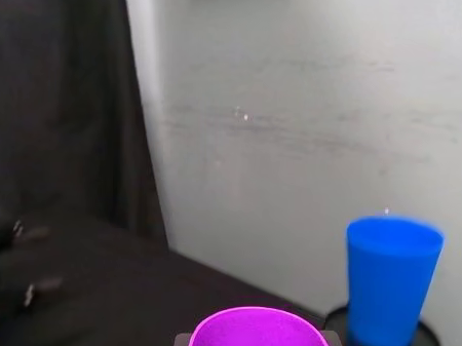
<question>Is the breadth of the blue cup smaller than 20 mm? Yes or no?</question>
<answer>no</answer>
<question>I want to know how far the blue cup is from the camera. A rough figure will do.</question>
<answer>252 mm</answer>
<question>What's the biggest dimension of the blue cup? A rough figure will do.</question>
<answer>98 mm</answer>
